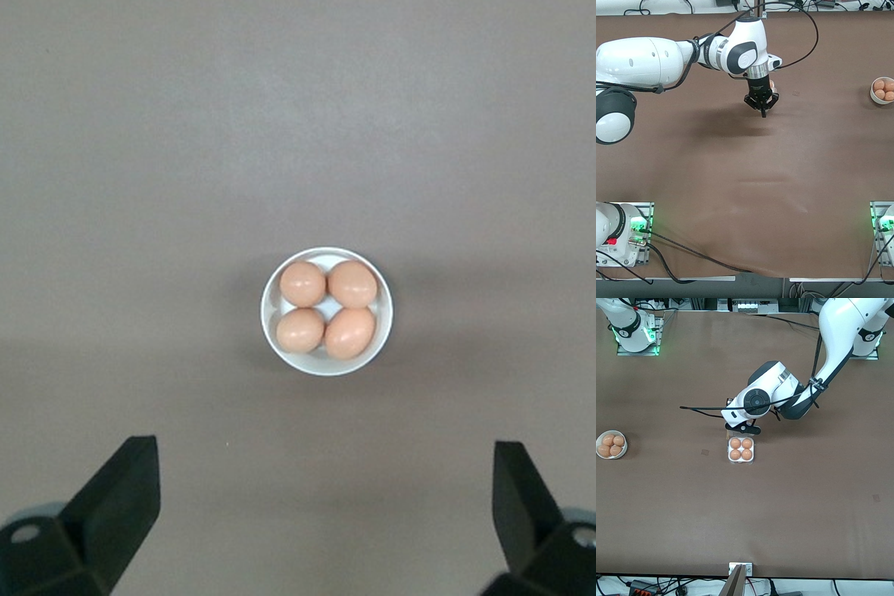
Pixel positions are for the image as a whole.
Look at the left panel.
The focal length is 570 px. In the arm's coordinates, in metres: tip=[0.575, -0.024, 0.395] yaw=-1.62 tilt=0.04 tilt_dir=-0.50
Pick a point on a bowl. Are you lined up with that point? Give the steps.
Bowl: pixel (326, 312)
Spot straight below the gripper: (347, 278)
Offset right in the image ≈ -0.020 m
Offset up in the image ≈ -0.037 m
Image right, in the arm's axes = (cos(yaw), sin(yaw)) = (cos(-1.62), sin(-1.62)) = (-0.049, -0.999)
Image up, in the arm's axes = (-sin(yaw), cos(yaw)) = (0.999, -0.049)
Move = offset right · image right + offset up · image up = -0.020 · (-0.049, -0.999) + (-0.037) · (0.999, -0.049) = (-0.036, 0.022) m
New position = tip + move = (0.575, -0.024) + (-0.036, 0.022) = (0.539, -0.002) m
Length of the move = √((-0.036)² + 0.022²) = 0.042 m
Lined up (within 0.02 m)? 0.042 ≥ 0.02, so no
